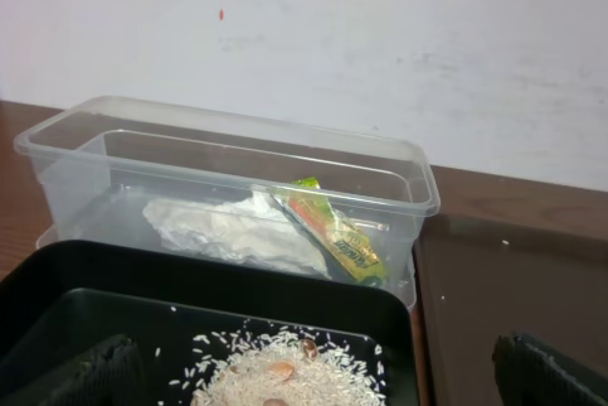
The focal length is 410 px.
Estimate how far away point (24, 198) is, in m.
0.415
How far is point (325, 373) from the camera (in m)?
0.278
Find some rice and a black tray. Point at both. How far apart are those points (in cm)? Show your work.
Rice: at (325, 390), depth ~ 26.7 cm
Black tray: at (90, 291), depth ~ 31.8 cm
Difference in the image plane ~ 19.1 cm
Depth difference = 31.8 - 26.7 = 5.1 cm
Distance = sqrt(difference in the image plane**2 + depth difference**2) = sqrt(19.1**2 + 5.1**2) = 19.8 cm
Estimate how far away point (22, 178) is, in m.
0.446
